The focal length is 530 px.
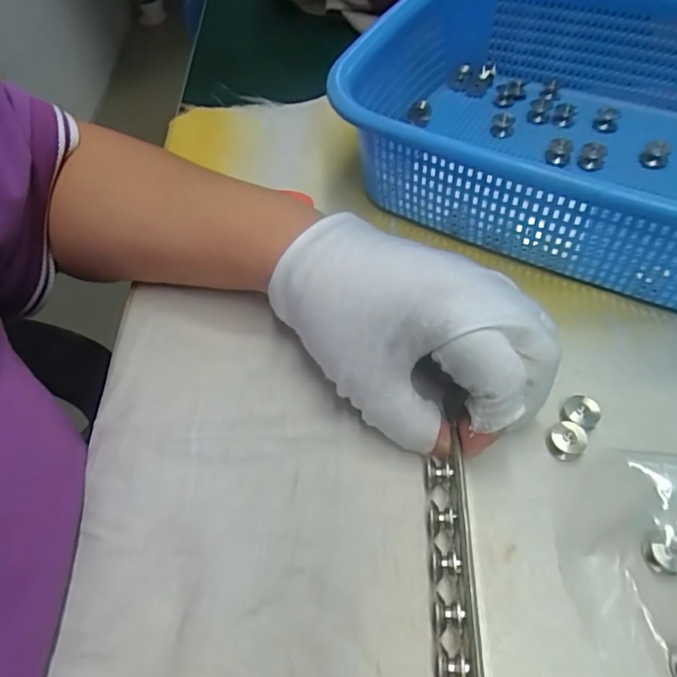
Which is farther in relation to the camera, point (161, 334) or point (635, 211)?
point (161, 334)

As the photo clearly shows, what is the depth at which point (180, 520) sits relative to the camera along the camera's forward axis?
21.8 cm

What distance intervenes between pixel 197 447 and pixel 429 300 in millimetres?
122

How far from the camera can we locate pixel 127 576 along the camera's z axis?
0.207 meters

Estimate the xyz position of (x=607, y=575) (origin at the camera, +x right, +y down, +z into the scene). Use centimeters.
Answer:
(10.0, 8.9, 19.8)

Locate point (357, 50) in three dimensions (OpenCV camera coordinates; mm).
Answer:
(10, -157, 289)

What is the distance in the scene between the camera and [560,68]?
36.7 centimetres

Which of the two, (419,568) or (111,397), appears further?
(111,397)

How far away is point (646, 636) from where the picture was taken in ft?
0.613

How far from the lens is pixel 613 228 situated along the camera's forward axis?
235 mm

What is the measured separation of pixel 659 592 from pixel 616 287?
14.0cm

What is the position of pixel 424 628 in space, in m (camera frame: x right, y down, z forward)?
(0.031, 0.105, 0.193)

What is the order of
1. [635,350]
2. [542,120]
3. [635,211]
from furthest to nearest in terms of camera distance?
[542,120] → [635,350] → [635,211]

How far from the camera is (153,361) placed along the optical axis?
268 mm

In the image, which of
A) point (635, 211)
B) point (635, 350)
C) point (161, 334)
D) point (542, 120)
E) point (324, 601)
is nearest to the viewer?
point (324, 601)

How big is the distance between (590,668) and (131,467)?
19.2 centimetres

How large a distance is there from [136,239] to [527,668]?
24.9cm

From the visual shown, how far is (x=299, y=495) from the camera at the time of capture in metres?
0.222

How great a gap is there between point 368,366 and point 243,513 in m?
0.080

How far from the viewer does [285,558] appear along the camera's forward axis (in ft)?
0.681

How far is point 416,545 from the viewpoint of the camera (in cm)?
20.9

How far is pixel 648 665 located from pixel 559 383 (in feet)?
0.362
